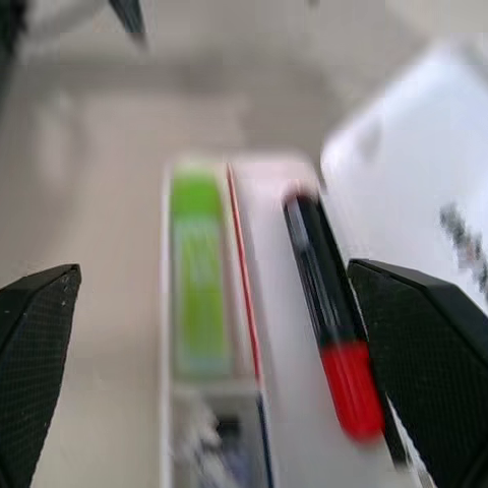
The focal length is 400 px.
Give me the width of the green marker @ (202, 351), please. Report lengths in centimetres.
roughly 2.4 cm
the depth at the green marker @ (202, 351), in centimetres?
roughly 17.6 cm
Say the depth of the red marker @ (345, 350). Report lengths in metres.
roughly 0.161 m
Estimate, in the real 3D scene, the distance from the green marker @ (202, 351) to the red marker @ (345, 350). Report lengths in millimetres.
roughly 59 mm
